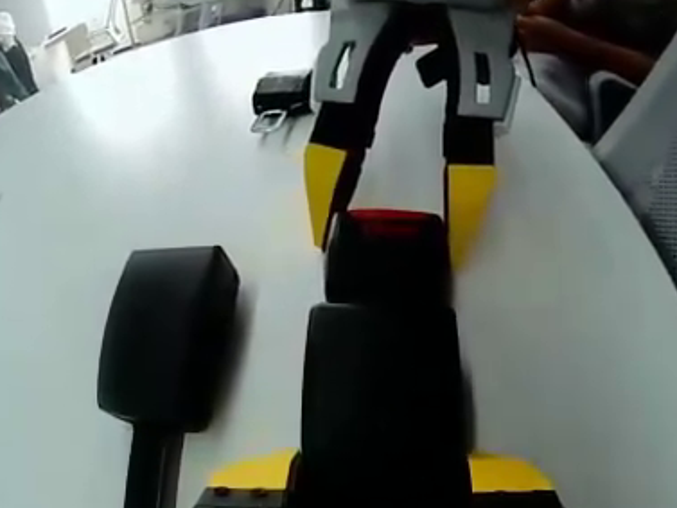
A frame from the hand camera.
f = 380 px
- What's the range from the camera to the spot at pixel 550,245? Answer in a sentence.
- From the lens, the spot at pixel 550,245 is about 0.181m away.
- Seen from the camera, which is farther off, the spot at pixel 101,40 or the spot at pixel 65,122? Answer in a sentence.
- Between the spot at pixel 101,40 and the spot at pixel 65,122, the greater distance from the camera belongs to the spot at pixel 101,40.
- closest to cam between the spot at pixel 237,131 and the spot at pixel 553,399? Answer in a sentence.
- In the depth comparison of the spot at pixel 237,131 and the spot at pixel 553,399, the closer one is the spot at pixel 553,399.
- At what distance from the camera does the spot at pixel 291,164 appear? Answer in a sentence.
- The range from the camera to the spot at pixel 291,164 is 0.242m.
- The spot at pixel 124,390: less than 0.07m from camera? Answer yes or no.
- no
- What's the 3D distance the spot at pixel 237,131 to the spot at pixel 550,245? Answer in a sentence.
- The direct distance between the spot at pixel 237,131 and the spot at pixel 550,245 works out to 0.234m.
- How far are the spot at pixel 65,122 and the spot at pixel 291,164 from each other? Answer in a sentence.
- Going straight from the spot at pixel 65,122 to the spot at pixel 291,164 covers 0.376m.
